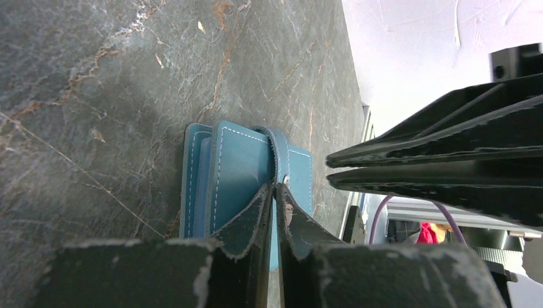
[request] Along the viewing direction, how far away is the surface at (55, 162)?
[A] 0.028 m
[B] 0.079 m
[C] 0.047 m
[D] 0.017 m
[reply] [B] 0.079 m
[request] Give me the depth of the surface at (476, 190).
[A] 0.097 m
[B] 0.054 m
[reply] [A] 0.097 m
[request] Which is the far one, the surface at (167, 36) or the surface at (34, 125)?
[A] the surface at (167, 36)
[B] the surface at (34, 125)
[reply] [A] the surface at (167, 36)
